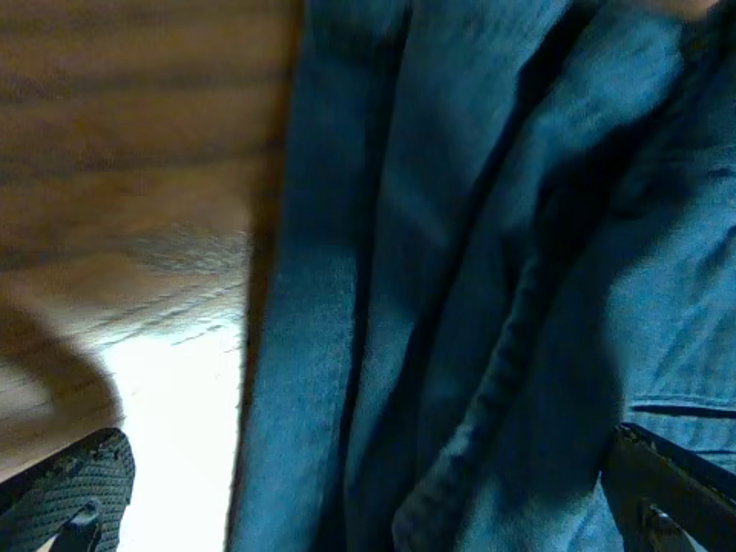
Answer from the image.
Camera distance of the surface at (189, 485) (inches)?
roughly 4.5 in
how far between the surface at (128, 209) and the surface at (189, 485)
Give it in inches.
roughly 2.5 in
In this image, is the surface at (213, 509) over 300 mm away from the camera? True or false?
false
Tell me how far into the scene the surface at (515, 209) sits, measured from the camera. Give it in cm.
roughly 11.6 cm
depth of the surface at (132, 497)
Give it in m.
roughly 0.108 m
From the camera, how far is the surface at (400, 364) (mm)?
roughly 117 mm
